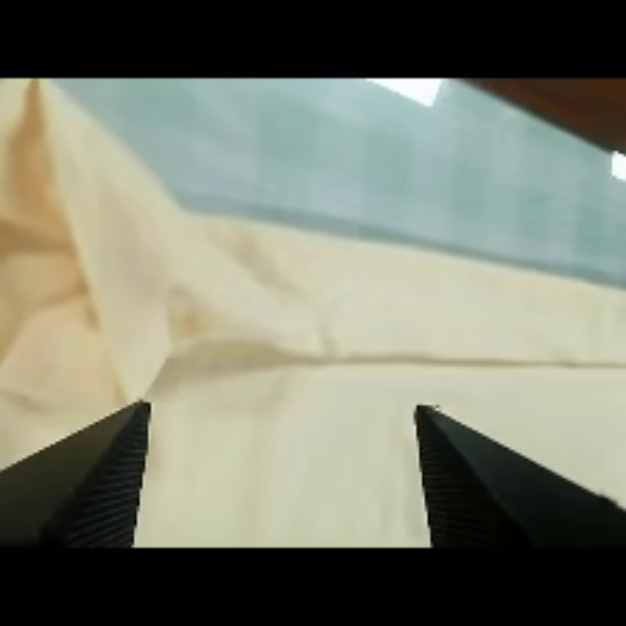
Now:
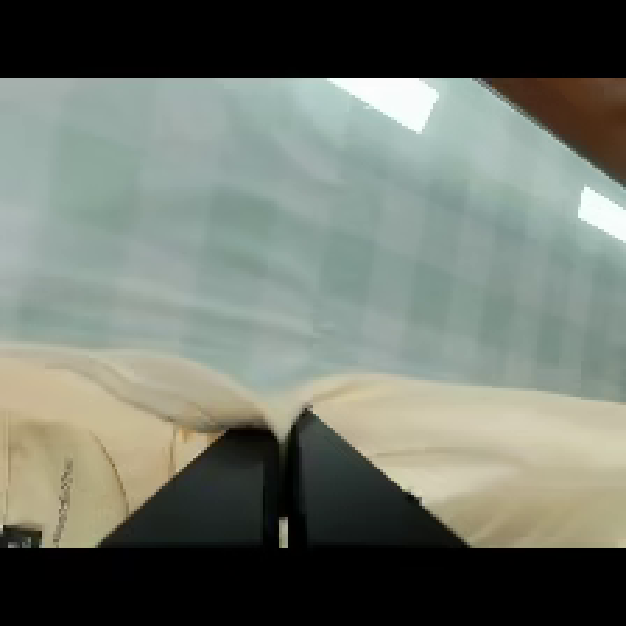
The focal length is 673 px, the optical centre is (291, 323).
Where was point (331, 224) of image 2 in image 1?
[253, 201]
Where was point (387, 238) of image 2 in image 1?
[321, 210]
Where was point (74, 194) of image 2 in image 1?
out of view
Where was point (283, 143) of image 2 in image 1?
[190, 120]
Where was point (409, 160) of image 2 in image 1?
[342, 124]
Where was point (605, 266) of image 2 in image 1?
[584, 215]
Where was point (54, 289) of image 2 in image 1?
out of view
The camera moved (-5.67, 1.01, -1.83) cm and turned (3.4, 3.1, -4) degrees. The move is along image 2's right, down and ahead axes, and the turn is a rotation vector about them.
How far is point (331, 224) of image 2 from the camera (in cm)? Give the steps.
Match in image 1: (253, 201)
Lens distortion: small
With the camera's turn undone = (253, 201) rotated by (-3.4, -3.1, 4) degrees = (224, 238)
Disparity in x = 224 − 331 = -107 px
Pixels from centre = 224 − 291 = -67 px
Depth = (focal length × move right − pixels from centre × move ahead) / disparity = (673 × (-5.67) − (-67) × (-1.83)) / (-107) = (-3815.91 − 122.61) / (-107) = -3938.52 / (-107) = 36.8 cm
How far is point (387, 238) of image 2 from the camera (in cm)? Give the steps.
Match in image 1: (321, 210)
Lens distortion: small
With the camera's turn undone = (321, 210) rotated by (-3.4, -3.1, 4) degrees = (291, 252)
Disparity in x = 291 − 387 = -96 px
Pixels from centre = 291 − 291 = 0 px
Depth = (focal length × move right − pixels from centre × move ahead) / disparity = (673 × (-5.67) − 0 × (-1.83)) / (-96) = (-3815.91 − 0) / (-96) = -3815.91 / (-96) = 39.7 cm
